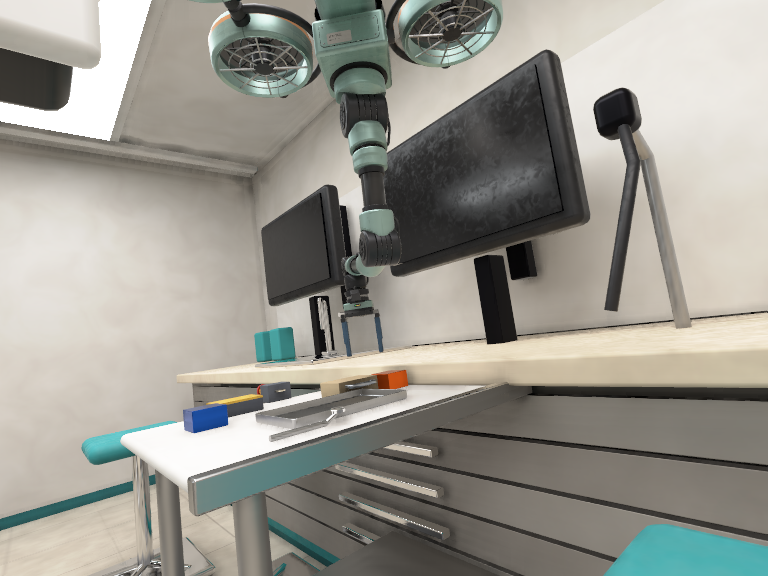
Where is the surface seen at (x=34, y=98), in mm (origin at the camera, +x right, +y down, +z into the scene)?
(-483, -262, 562)

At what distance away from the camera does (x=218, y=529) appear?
2442mm

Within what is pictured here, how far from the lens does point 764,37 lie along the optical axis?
1307 mm

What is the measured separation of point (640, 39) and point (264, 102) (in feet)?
8.742

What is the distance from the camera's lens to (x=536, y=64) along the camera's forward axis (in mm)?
1399

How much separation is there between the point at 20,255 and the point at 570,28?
4.128 m

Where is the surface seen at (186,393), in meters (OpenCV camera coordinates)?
(-1.869, 0.999, 3.853)

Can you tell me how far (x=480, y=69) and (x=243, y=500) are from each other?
94.28 inches

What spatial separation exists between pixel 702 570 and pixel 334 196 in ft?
7.433

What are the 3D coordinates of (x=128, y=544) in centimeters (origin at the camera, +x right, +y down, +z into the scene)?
(-150.7, 151.3, 240.1)

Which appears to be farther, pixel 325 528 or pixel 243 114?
pixel 243 114

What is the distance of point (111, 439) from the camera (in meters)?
1.928

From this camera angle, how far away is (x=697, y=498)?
2.559 feet

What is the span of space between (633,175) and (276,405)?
45.08 inches

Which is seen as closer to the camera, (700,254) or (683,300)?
(683,300)

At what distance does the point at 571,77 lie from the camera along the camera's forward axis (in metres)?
1.774

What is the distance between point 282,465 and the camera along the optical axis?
1.985 ft

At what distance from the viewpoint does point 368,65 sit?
875 mm

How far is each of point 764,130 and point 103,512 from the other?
4.300 m

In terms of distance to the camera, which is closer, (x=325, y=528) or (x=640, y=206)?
(x=640, y=206)

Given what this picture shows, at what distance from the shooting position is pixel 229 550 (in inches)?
85.02

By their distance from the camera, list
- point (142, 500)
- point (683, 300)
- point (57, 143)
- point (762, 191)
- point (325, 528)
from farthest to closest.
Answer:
point (57, 143) > point (142, 500) > point (325, 528) > point (762, 191) > point (683, 300)

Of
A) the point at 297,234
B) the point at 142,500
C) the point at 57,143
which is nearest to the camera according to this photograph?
the point at 142,500
